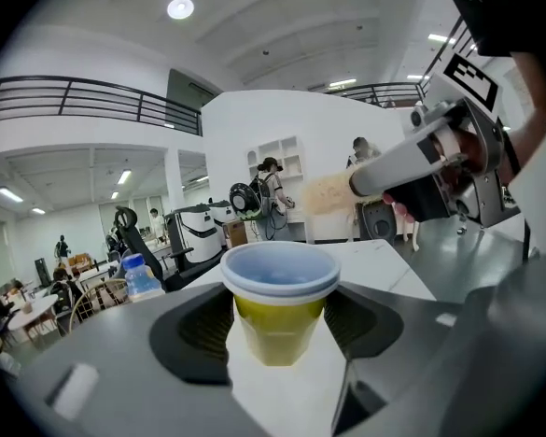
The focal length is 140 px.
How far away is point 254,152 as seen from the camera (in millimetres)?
2349

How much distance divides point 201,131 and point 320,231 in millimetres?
3754

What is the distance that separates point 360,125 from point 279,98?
1534 mm

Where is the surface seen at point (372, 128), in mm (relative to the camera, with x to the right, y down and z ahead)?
(1556, -1406, 1675)

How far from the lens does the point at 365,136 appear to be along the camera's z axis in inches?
69.12

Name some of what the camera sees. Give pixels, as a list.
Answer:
- blue-rimmed yellow cup (281, 299)

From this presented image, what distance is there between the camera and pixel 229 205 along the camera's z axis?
276.1 cm

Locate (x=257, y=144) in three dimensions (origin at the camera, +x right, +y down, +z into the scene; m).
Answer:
(-0.308, -1.414, 2.479)

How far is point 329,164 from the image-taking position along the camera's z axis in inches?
81.45

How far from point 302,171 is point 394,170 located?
2.209 metres

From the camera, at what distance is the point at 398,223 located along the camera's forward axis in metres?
1.848

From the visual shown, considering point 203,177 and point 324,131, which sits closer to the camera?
point 324,131

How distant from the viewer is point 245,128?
2.514m

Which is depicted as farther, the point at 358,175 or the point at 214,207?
the point at 214,207

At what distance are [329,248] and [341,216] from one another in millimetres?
1841

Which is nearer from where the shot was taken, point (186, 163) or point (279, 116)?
point (279, 116)

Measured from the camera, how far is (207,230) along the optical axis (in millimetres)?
2072

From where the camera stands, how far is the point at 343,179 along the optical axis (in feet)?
0.399
